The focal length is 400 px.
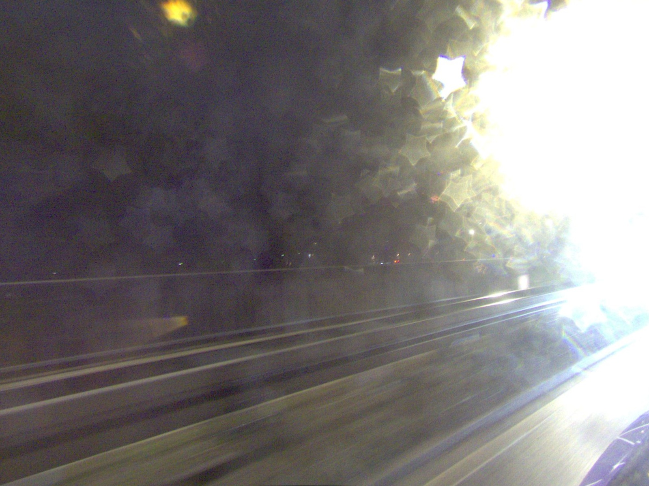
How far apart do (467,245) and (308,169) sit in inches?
236

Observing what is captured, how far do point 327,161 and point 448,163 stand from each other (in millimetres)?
5198

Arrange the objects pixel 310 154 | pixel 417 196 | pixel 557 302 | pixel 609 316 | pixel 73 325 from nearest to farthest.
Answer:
pixel 557 302 < pixel 609 316 < pixel 417 196 < pixel 310 154 < pixel 73 325

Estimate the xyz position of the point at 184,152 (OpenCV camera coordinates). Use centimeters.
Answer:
(-2424, -1516, 6870)

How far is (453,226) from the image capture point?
43.9ft

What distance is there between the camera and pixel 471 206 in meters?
11.1

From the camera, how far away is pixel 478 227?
13.3 metres

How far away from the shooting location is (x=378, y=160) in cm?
1406

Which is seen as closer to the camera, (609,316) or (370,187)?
(609,316)

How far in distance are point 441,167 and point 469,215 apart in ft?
4.76

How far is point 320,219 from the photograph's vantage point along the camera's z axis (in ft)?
47.8

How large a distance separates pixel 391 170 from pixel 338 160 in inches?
80.5

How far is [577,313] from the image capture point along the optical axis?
7.09 meters

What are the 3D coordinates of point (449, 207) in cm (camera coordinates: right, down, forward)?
(354, -99, 1160)

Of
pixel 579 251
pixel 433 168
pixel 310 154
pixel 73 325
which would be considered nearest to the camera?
pixel 433 168

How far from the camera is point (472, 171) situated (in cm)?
1068

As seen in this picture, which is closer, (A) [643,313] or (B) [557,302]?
(B) [557,302]

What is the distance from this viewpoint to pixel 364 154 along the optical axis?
15.4m

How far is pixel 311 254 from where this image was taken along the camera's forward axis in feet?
55.7

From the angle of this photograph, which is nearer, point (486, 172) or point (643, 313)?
point (643, 313)

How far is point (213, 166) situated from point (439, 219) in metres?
69.4

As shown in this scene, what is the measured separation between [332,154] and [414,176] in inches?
164

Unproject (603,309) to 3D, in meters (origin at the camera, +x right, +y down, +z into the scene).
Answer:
(5.33, 1.22, 7.96)
